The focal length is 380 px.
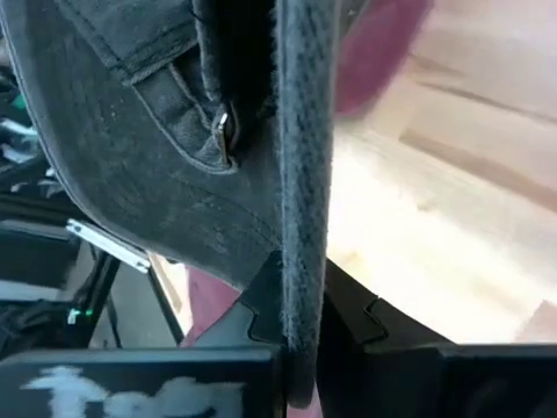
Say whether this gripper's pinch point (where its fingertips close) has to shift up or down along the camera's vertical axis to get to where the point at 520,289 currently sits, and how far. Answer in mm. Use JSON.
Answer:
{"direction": "down", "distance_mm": 27}

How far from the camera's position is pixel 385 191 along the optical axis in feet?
0.954

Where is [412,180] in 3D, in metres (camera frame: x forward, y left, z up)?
(0.275, -0.097, 0.021)

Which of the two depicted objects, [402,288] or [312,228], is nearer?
[312,228]

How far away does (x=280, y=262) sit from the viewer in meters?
0.096

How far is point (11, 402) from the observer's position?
0.033 metres

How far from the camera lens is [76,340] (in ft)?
2.337

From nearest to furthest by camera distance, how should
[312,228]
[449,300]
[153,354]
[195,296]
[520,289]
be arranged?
[153,354], [312,228], [520,289], [449,300], [195,296]

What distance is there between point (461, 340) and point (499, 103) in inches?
5.87

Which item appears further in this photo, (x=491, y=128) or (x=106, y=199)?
(x=491, y=128)

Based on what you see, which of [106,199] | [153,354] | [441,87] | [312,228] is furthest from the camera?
[441,87]

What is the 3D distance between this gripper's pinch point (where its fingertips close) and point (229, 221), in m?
0.042

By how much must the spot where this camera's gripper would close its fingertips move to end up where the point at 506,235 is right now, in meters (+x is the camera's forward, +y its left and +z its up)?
(0.114, -0.126, 0.003)

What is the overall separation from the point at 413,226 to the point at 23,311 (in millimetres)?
706

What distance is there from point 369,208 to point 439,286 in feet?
0.260

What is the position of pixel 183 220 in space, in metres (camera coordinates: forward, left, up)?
(0.144, 0.036, -0.004)

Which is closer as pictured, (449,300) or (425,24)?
(449,300)

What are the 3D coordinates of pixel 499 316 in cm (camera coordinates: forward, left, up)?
(21.8, -12.6, -6.1)

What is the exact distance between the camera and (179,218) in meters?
0.145

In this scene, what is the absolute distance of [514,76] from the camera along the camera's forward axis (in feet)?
0.775

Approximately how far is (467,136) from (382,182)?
68mm

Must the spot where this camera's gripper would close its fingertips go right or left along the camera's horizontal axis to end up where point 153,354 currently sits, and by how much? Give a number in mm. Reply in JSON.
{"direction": "left", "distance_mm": 19}

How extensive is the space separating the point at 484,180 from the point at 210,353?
0.246 metres

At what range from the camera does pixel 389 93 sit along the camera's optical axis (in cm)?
30.5

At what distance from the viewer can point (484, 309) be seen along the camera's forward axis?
0.225 meters

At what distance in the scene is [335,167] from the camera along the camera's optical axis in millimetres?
333

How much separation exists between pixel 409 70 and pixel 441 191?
10.3cm
